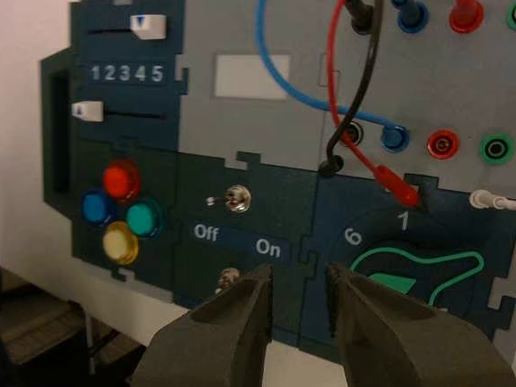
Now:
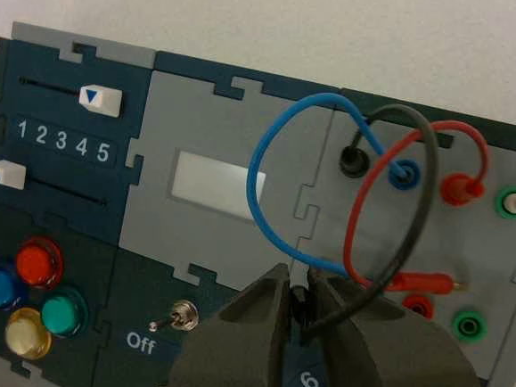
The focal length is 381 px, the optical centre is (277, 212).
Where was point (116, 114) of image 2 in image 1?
[162, 36]
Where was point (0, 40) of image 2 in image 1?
[71, 4]
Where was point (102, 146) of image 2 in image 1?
[156, 68]
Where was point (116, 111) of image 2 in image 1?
[162, 33]
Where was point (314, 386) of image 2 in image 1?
[357, 240]
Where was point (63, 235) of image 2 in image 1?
[136, 153]
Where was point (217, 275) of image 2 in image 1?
[261, 156]
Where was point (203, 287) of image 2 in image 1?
[250, 170]
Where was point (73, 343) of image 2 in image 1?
[154, 244]
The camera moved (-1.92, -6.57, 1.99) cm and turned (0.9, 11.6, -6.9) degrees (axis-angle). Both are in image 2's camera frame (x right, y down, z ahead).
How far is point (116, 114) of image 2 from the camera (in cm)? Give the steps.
In image 1: (162, 36)
Lens distortion: small
Corrected for the turn = (162, 36) rotated by (-0.9, -11.6, 6.9) degrees = (97, 11)
Parallax in y = 11 − 114 = -103 px
Pixels from centre = 11 − 212 = -201 px
Depth = (focal length × move down − pixels from centre × move ahead) ÷ parallax = (381 × (-6.57) − (-201) × 1.99) ÷ (-103) = (-2503.17 − (-399.99)) ÷ (-103) = -2103.18 ÷ (-103) = 20.4 cm
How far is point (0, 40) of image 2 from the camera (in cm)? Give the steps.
In image 1: (71, 4)
Lens distortion: small
Corrected for the turn = (71, 4) rotated by (-0.9, -11.6, 6.9) degrees = (-8, -47)
Parallax in y = -47 − 40 = -87 px
Pixels from centre = -47 − 212 = -259 px
Depth = (focal length × move down − pixels from centre × move ahead) ÷ parallax = (381 × (-6.57) − (-259) × 1.99) ÷ (-87) = (-2503.17 − (-515.41)) ÷ (-87) = -1987.76 ÷ (-87) = 22.8 cm
